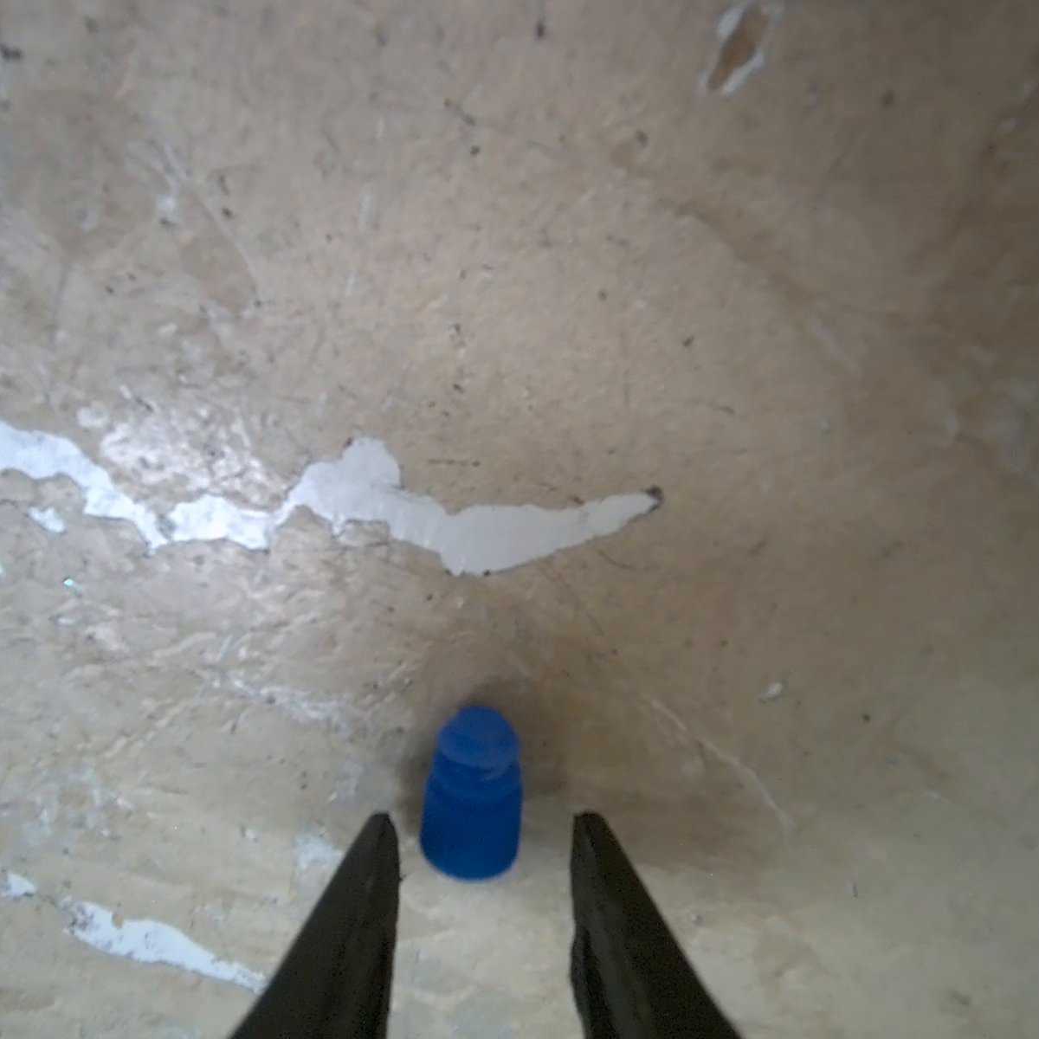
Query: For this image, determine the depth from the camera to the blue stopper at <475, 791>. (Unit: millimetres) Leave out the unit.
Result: 88
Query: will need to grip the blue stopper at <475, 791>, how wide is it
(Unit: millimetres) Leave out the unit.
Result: 15
